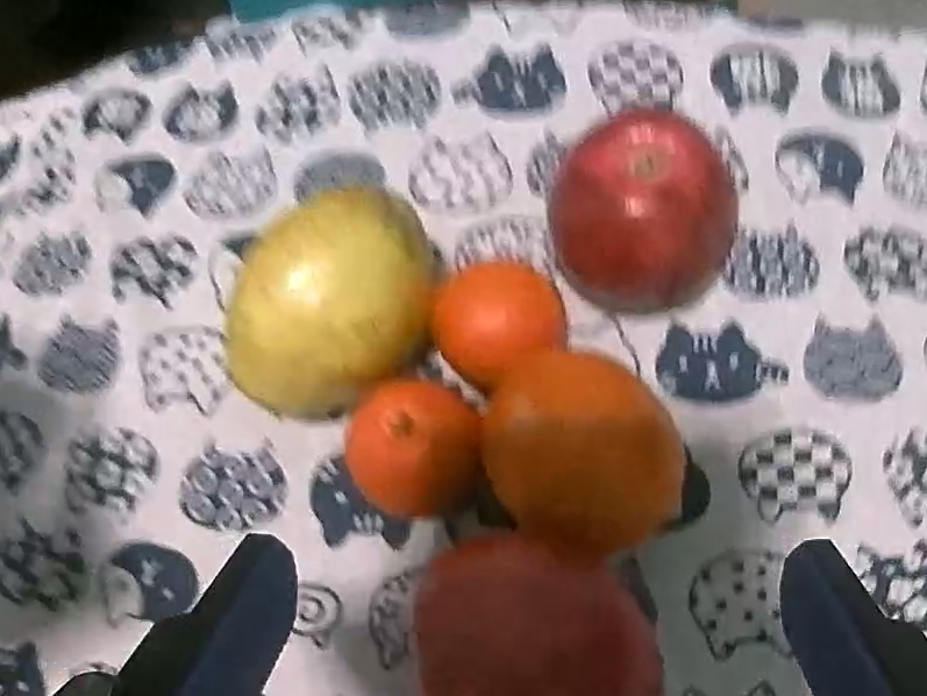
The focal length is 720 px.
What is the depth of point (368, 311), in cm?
20.7
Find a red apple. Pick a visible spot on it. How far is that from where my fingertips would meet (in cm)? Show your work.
Where the fingertips would meet: at (543, 559), depth ≈ 12.9 cm
Red apple: at (642, 198), depth ≈ 22.0 cm
Forward = object depth - fingertip depth = 22.0 - 12.9 = 9.1 cm
Right of the fingertips ≈ 3.2 cm
Down from the fingertips ≈ -8.7 cm
Total distance = sqrt(forward^2 + right^2 + down^2) = sqrt(9.1^2 + 3.2^2 + (-8.7)^2) = 13.0 cm
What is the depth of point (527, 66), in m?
0.299
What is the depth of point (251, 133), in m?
0.300
